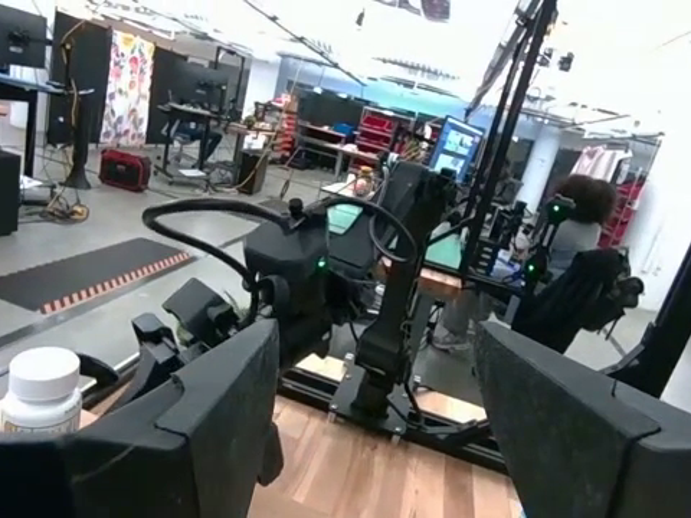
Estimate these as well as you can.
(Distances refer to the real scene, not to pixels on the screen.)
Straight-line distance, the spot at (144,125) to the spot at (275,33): 1873 mm.
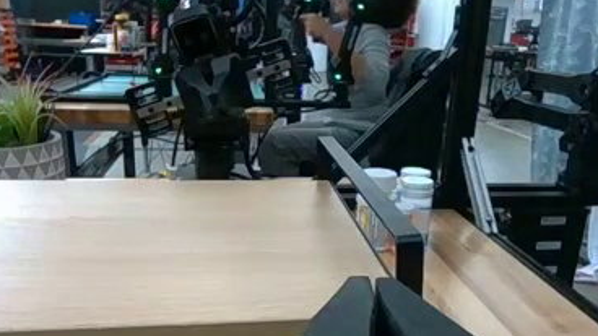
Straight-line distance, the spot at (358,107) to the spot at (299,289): 1845 mm.
